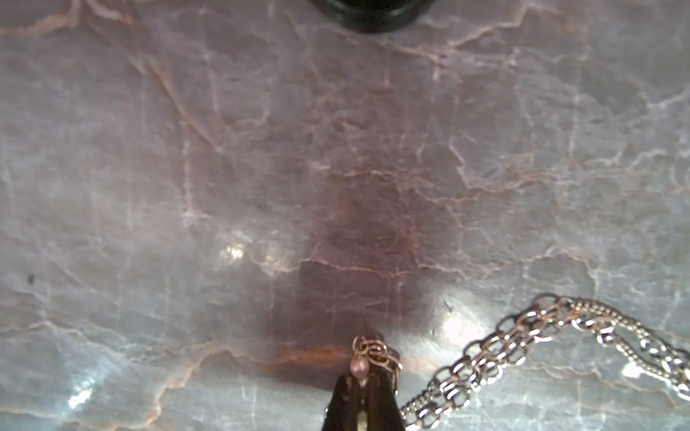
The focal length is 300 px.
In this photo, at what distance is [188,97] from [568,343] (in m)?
0.129

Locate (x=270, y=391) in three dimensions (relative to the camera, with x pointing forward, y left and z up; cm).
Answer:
(10.2, 2.5, -5.6)

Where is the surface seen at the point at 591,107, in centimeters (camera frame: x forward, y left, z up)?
(7.2, -6.2, 2.6)

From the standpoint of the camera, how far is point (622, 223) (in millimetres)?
79

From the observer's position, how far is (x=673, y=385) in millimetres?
90

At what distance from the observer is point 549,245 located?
82mm

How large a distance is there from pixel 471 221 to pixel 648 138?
0.049 metres

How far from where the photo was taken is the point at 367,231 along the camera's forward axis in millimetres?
85

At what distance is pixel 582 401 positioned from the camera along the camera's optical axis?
94 mm

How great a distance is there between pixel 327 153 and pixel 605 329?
9.9cm

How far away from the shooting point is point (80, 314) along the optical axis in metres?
0.099

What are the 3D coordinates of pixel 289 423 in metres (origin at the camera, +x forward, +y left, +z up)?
(0.105, 0.019, -0.068)

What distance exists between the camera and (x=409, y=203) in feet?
0.268

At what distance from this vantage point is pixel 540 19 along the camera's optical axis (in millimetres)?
68

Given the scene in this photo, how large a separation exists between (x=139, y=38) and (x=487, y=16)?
0.084 meters

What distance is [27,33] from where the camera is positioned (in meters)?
0.078

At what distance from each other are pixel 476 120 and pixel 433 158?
1.4 cm

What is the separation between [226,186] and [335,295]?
0.043 metres
